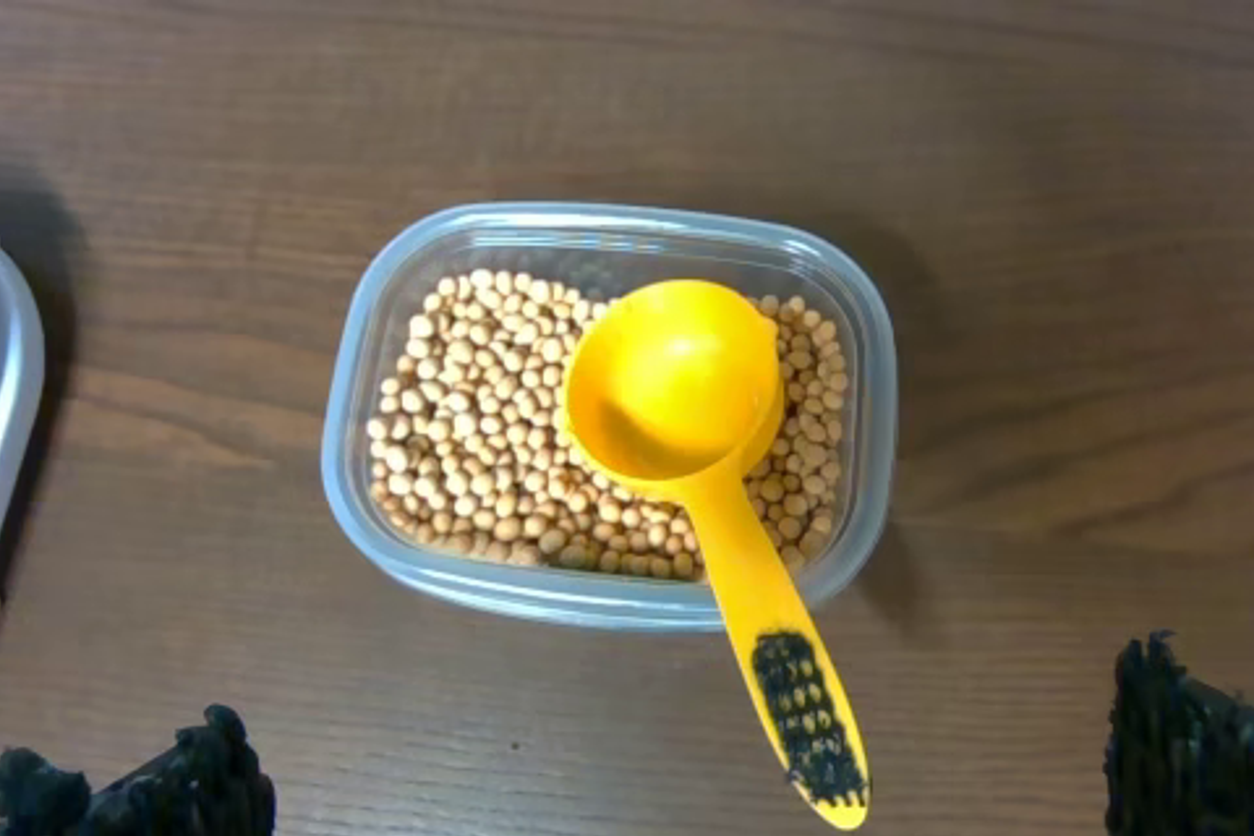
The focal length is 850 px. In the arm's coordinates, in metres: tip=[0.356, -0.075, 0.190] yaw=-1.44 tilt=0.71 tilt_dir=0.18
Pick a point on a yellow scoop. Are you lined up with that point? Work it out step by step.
Yellow scoop: pixel (672, 382)
Going straight down, the gripper lands at: (680, 734)
Gap right in the picture ≈ -0.001 m
Gap up in the picture ≈ 0.105 m
Picture right, in the arm's axes = (cos(yaw), sin(yaw)) = (cos(-1.44), sin(-1.44)) = (0.130, -0.991)
Picture up, in the arm's axes = (-sin(yaw), cos(yaw)) = (0.991, 0.130)
Move = gap right × picture right + gap up × picture up = -0.001 × (0.130, -0.991) + 0.105 × (0.991, 0.130) = (0.104, 0.015) m
New position = tip + move = (0.356, -0.075) + (0.104, 0.015) = (0.460, -0.060) m
Distance to move = √(0.104² + 0.015²) = 0.105 m
Lined up (within 0.02 m)? 0.105 ≥ 0.02, so no
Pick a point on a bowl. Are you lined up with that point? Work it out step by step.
Bowl: pixel (607, 249)
Going straight down, the gripper lands at: (680, 734)
Gap right in the picture ≈ -0.021 m
Gap up in the picture ≈ 0.143 m
Picture right, in the arm's axes = (cos(yaw), sin(yaw)) = (cos(-1.44), sin(-1.44)) = (0.130, -0.991)
Picture up, in the arm's axes = (-sin(yaw), cos(yaw)) = (0.991, 0.130)
Move = gap right × picture right + gap up × picture up = -0.021 × (0.130, -0.991) + 0.143 × (0.991, 0.130) = (0.139, 0.039) m
New position = tip + move = (0.356, -0.075) + (0.139, 0.039) = (0.495, -0.036) m
Distance to move = √(0.139² + 0.039²) = 0.144 m
Lined up (within 0.02 m)? 0.144 ≥ 0.02, so no
